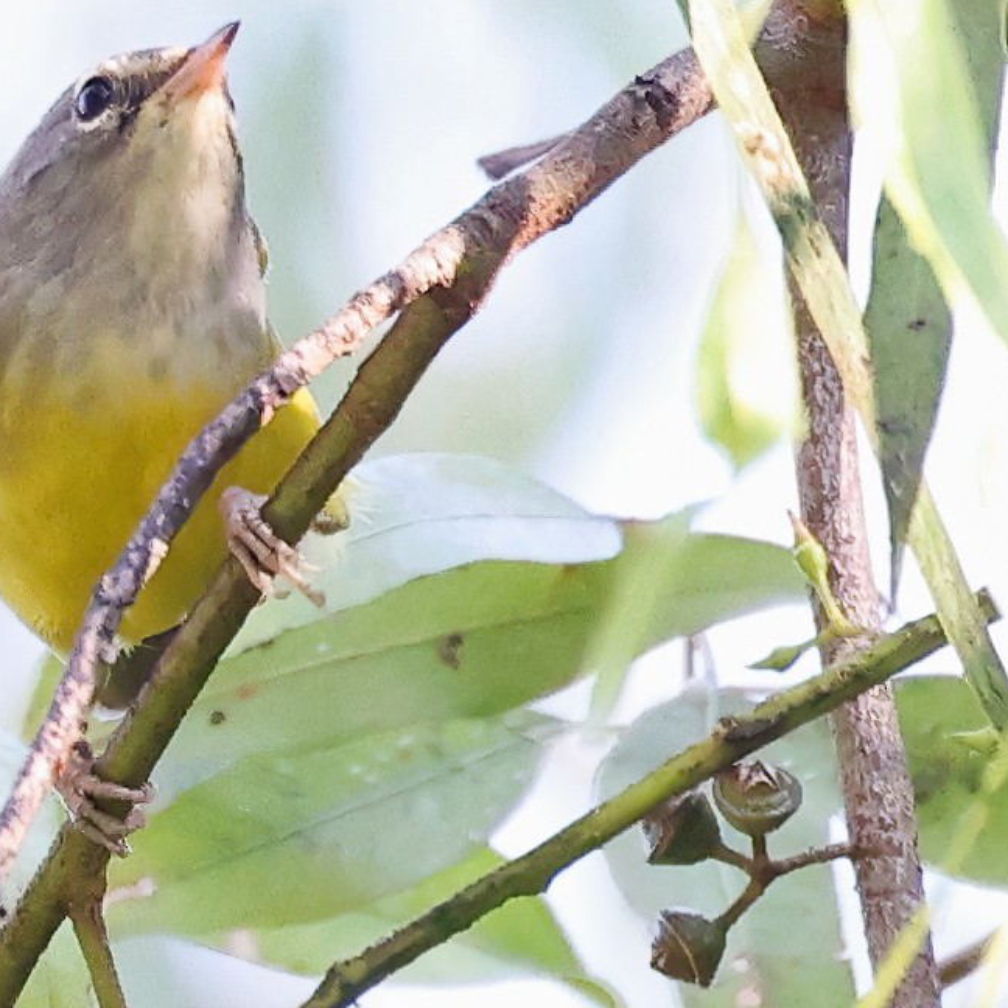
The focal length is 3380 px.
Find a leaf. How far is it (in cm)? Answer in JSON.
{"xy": [469, 643], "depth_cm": 36.2}
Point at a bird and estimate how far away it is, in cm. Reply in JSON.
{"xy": [70, 371], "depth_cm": 43.1}
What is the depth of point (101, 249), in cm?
45.9
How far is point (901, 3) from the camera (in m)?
0.240
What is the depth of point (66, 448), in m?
0.423
